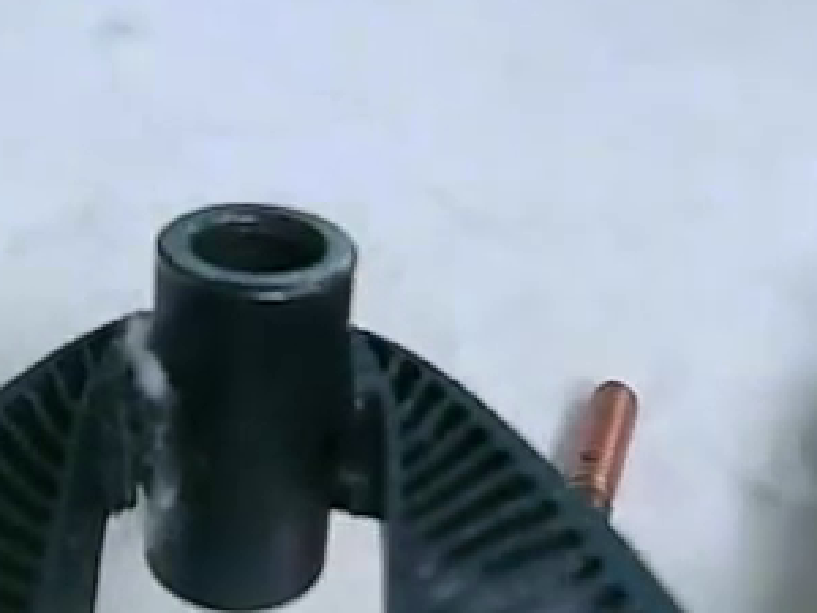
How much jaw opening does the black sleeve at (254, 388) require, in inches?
0.8 inches

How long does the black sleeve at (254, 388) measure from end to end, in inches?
1.6 inches

